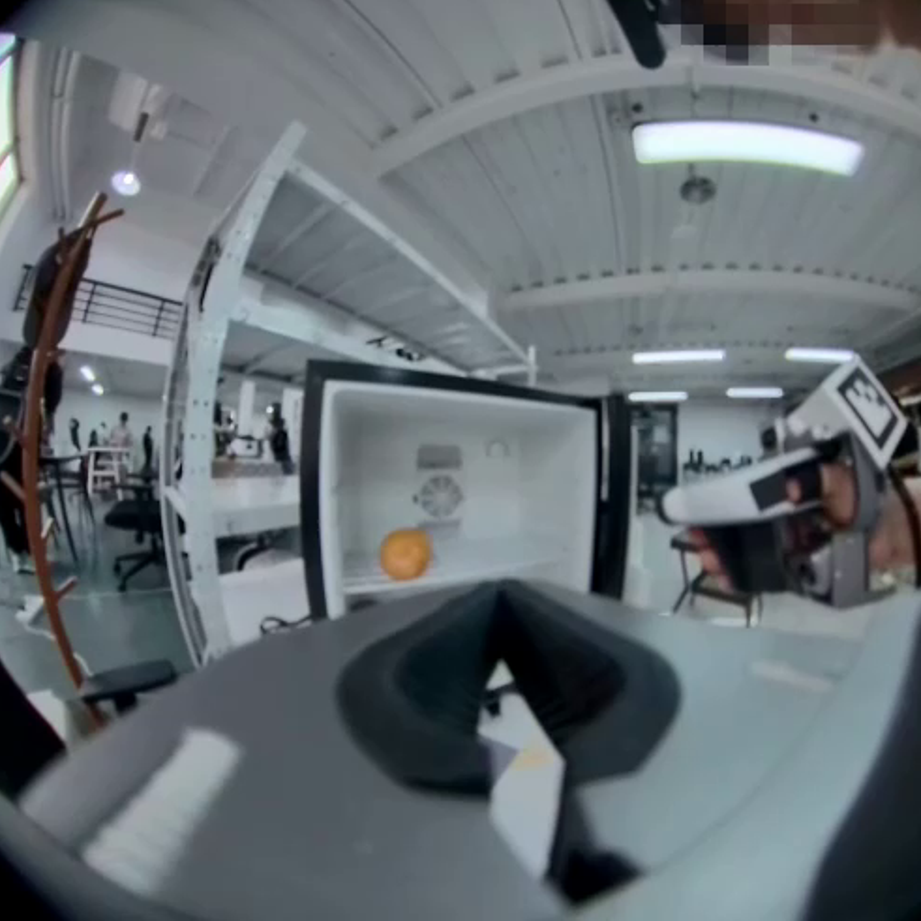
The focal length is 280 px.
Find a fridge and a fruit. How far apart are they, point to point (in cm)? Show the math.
Fridge: pixel (458, 477), depth ≈ 54.2 cm
Fruit: pixel (404, 556), depth ≈ 32.2 cm
Gap in the image plane ≈ 8.0 cm
Depth gap = 54.2 − 32.2 = 22.0 cm
Distance = √(gap in the image plane² + depth gap²) = √(8.0² + 22.0²) = 23.4 cm
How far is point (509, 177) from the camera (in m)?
1.409
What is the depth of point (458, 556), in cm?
43.8
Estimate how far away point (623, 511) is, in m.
0.405
